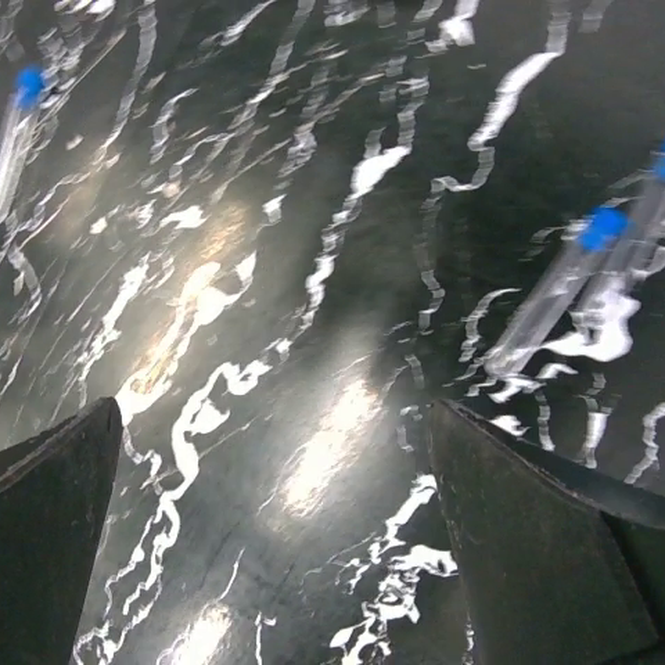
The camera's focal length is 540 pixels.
Want the thin blue-tipped tube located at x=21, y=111 closer to the image centre? Push it from which side, left or right?
left
If I drag the thin blue-tipped tube straight toward the blue cap located at x=610, y=222, which way does it move in the image, right or left?
right
Taking the top-left corner as the origin, which would have the minimum y pixel coordinate, the blue cap located at x=610, y=222 or the thin blue-tipped tube?
the thin blue-tipped tube
If the gripper pulled the blue cap located at x=610, y=222 sideways toward itself, which way would the blue cap located at x=610, y=222 slide, right or left, from the camera's view?
left
